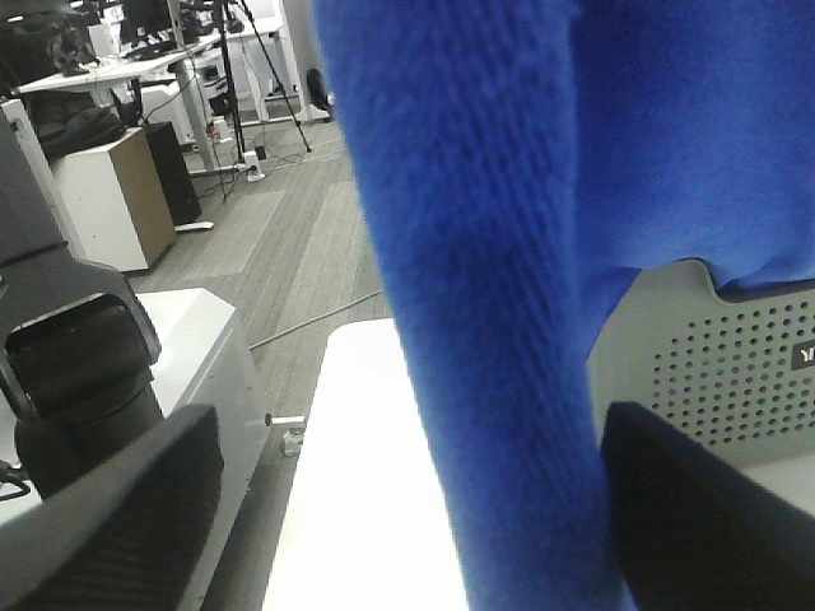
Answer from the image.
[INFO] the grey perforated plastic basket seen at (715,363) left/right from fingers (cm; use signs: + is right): 20
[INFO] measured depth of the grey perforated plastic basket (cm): 40
